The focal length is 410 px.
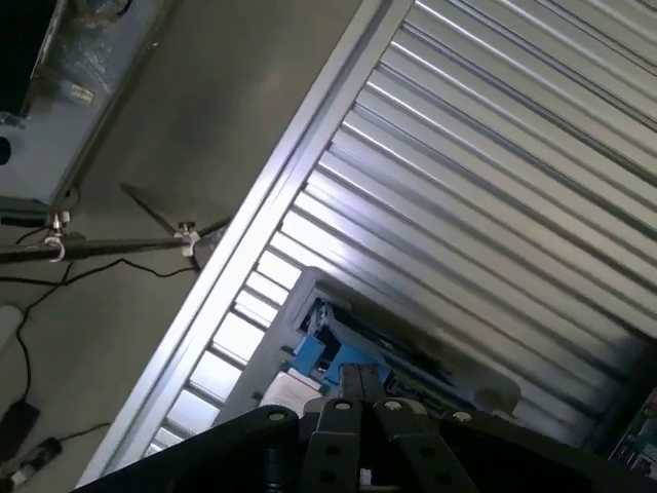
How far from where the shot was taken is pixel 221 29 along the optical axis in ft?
3.808

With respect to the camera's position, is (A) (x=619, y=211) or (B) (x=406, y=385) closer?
(B) (x=406, y=385)

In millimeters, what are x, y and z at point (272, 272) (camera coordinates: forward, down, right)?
(345, 18, -47)

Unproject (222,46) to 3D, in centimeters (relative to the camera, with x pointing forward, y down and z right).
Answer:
(116.0, -59.2, -30.6)

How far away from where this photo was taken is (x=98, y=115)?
1.020 metres

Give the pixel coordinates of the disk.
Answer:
(355, 335)

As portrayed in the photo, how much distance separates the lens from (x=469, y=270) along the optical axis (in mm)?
343

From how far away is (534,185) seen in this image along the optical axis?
340 millimetres

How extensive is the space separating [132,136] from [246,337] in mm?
1042

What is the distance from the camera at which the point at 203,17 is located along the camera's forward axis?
1.162m

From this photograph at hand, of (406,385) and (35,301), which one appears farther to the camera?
(35,301)

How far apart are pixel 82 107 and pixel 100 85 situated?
7.0 cm

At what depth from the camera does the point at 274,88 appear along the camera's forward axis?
45.55 inches

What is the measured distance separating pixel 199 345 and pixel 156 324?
93.0cm

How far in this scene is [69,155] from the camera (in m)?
1.024

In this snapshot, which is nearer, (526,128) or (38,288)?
(526,128)

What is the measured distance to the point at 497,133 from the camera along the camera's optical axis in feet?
1.114

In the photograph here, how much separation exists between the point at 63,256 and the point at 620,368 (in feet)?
1.780
